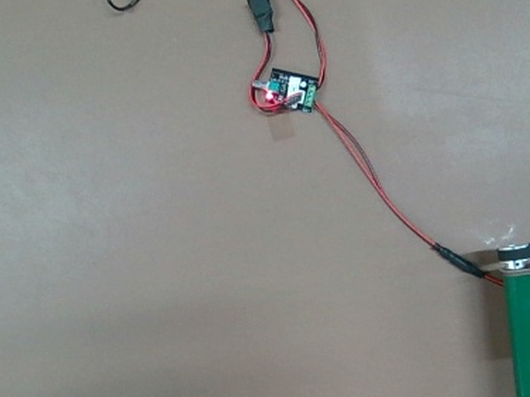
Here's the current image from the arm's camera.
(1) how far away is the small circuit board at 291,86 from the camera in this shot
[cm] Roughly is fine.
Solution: It's about 55 centimetres away.
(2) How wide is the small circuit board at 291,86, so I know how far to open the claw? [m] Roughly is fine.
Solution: Looks like 0.03 metres.
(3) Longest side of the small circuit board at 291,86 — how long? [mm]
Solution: close to 50 millimetres
